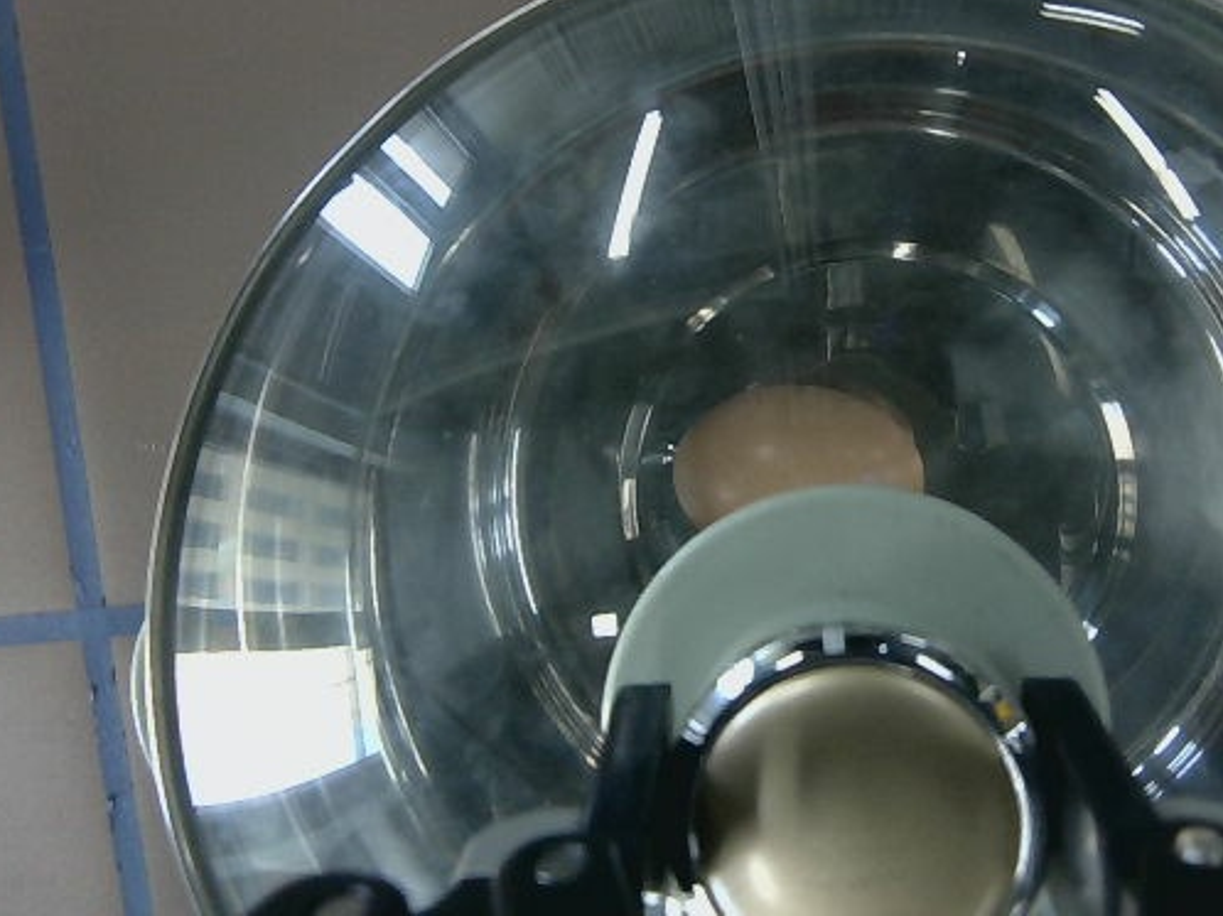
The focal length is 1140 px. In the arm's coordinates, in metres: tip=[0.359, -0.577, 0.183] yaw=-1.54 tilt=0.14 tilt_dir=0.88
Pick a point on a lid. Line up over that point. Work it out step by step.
Lid: pixel (990, 202)
Going straight down, the gripper lands at: (845, 745)
Offset right in the picture: about 0.032 m
Offset up in the picture: about 0.087 m
Picture right, in the arm's axes = (cos(yaw), sin(yaw)) = (cos(-1.54), sin(-1.54)) = (0.031, -1.000)
Picture up, in the arm's axes = (-sin(yaw), cos(yaw)) = (1.000, 0.031)
Move = offset right * picture right + offset up * picture up = 0.032 * (0.031, -1.000) + 0.087 * (1.000, 0.031) = (0.088, -0.029) m
New position = tip + move = (0.359, -0.577) + (0.088, -0.029) = (0.447, -0.606) m
Distance to move = sqrt(0.088^2 + (-0.029)^2) = 0.093 m
Already lined up (within 0.02 m)? 0.093 >= 0.02, so no
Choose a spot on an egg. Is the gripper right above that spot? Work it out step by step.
Egg: pixel (772, 438)
Going straight down, the gripper lands at: (845, 745)
Offset right in the picture: about -0.023 m
Offset up in the picture: about 0.030 m
Picture right, in the arm's axes = (cos(yaw), sin(yaw)) = (cos(-1.54), sin(-1.54)) = (0.031, -1.000)
Picture up, in the arm's axes = (-sin(yaw), cos(yaw)) = (1.000, 0.031)
Move = offset right * picture right + offset up * picture up = -0.023 * (0.031, -1.000) + 0.030 * (1.000, 0.031) = (0.029, 0.024) m
New position = tip + move = (0.359, -0.577) + (0.029, 0.024) = (0.388, -0.553) m
Distance to move = sqrt(0.029^2 + 0.024^2) = 0.038 m
Lined up (within 0.02 m)? 0.038 >= 0.02, so no
